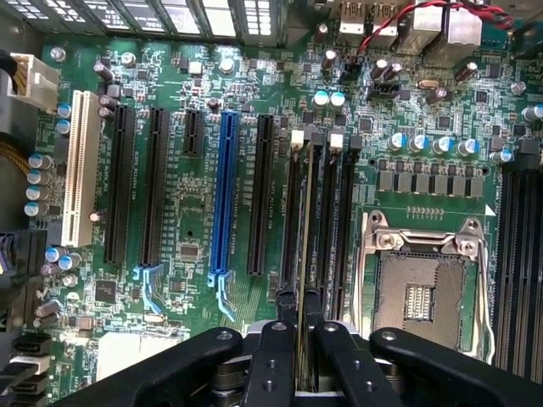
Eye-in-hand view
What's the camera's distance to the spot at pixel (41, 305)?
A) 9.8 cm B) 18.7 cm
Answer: B)
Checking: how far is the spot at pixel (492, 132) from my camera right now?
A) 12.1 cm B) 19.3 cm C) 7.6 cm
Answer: B)
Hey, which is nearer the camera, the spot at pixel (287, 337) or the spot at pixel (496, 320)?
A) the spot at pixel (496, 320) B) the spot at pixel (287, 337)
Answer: B)
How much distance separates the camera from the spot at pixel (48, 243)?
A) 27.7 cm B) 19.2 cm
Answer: B)
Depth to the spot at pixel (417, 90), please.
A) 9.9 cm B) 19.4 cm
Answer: B)
